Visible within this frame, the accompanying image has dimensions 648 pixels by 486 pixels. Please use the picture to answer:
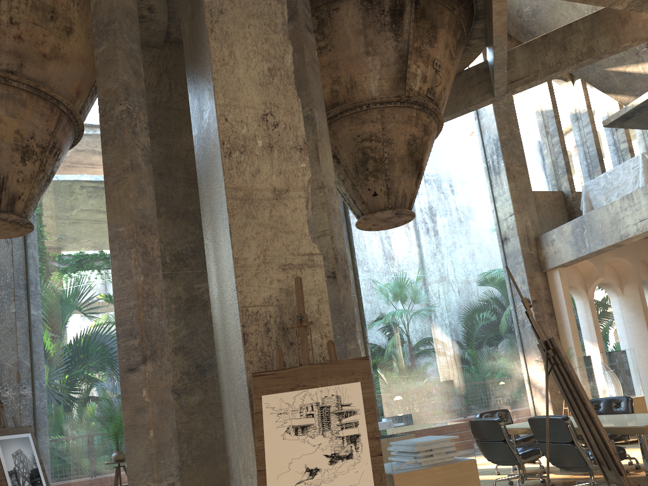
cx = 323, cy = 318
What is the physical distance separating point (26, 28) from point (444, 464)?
25.7 meters

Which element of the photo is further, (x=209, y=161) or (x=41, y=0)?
(x=41, y=0)

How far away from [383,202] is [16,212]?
4263 mm

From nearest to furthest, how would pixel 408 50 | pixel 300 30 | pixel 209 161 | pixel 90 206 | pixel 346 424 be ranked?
pixel 346 424, pixel 209 161, pixel 300 30, pixel 408 50, pixel 90 206

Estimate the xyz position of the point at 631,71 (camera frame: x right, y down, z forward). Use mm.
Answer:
(6054, -4845, 10936)

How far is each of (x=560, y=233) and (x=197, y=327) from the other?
7.23m

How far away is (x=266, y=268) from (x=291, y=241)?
27 centimetres

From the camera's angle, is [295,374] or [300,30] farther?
[300,30]

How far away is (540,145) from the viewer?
184ft

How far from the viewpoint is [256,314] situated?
3.61 metres

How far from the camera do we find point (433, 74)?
7.10 m

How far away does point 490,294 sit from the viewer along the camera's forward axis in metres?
52.7

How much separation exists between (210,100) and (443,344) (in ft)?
160

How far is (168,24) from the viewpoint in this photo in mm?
7261

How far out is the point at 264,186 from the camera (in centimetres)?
381

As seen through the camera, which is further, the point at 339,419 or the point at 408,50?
the point at 408,50

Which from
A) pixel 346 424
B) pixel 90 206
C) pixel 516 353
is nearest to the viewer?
pixel 346 424

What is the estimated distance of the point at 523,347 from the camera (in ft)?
36.7

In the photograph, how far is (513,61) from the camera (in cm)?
864

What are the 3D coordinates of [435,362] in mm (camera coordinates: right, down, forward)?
(10226, 4059, 51206)

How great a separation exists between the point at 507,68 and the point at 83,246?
43142mm

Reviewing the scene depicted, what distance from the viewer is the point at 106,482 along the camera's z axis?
3359cm

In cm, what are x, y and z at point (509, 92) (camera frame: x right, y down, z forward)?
(289, -352, 866)
